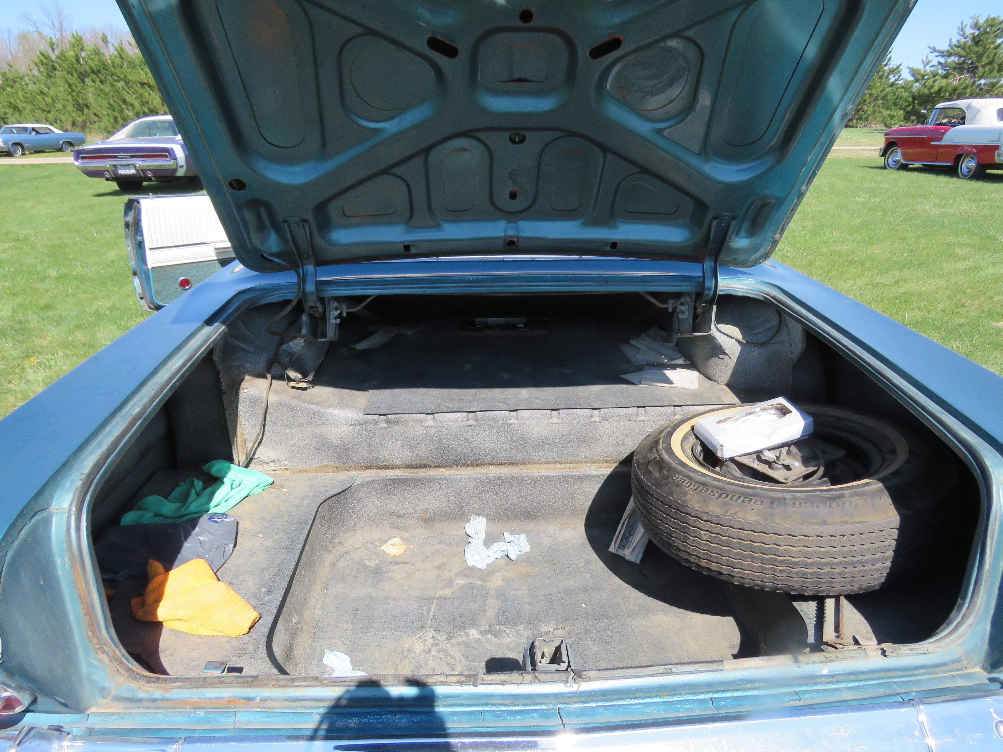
The camera's distance to the green cloth at (200,497) comes out to 1.8 m.
The camera's distance to the white paper scrap at (665,377) comes out to 2.1 m.
The camera's distance to the orange cloth at (194,602) comes out to 1.5 m.
The camera's distance to the white cardboard box at (753,428) comes out to 1.6 m.
The camera's distance to the point at (146,267) comes out to 2.4 m.
